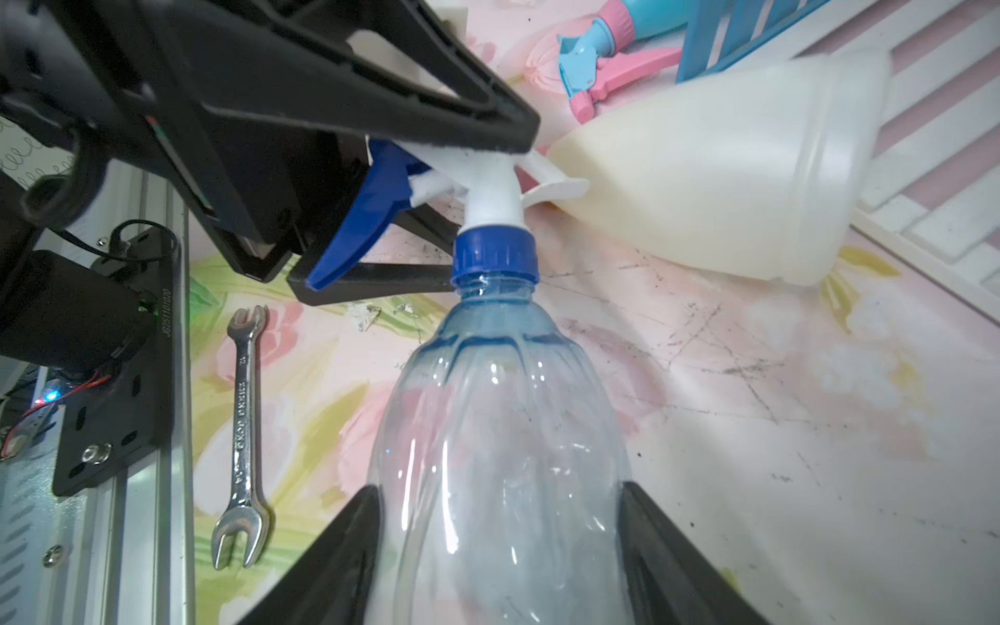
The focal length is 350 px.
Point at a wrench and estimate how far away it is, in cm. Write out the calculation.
Location: (245, 517)
Opposite edges: (240, 531), (258, 305)
Size in the image = sqrt((258 - 240)^2 + (531 - 305)^2) = 227 px
Real size ≈ 13.0 cm
Depth = focal length * real size / size in the image = 350 * 13.0 / 227 = 20.0 cm
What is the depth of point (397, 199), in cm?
13.1
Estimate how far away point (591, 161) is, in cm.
17.0
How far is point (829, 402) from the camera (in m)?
0.151
